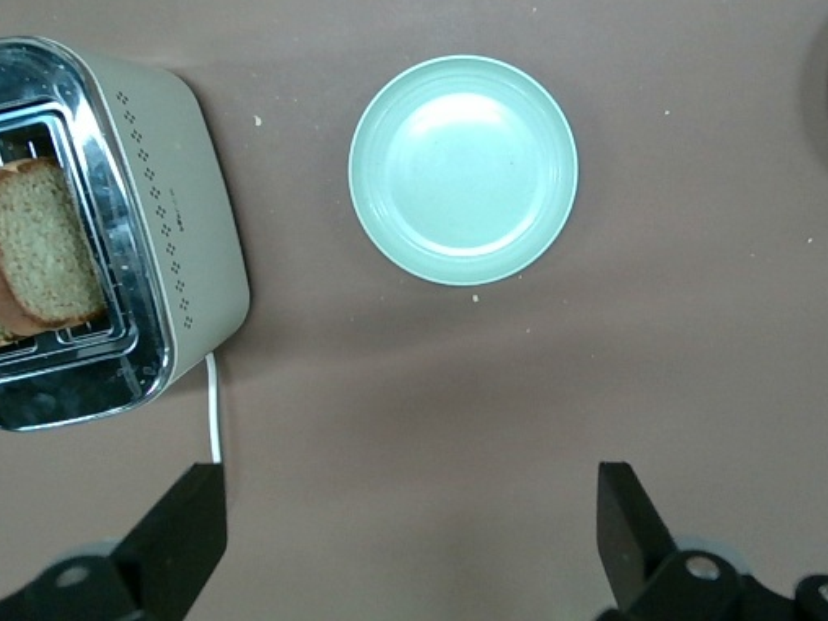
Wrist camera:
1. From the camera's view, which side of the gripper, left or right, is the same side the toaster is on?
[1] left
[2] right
1
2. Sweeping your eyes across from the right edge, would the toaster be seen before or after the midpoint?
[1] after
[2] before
1
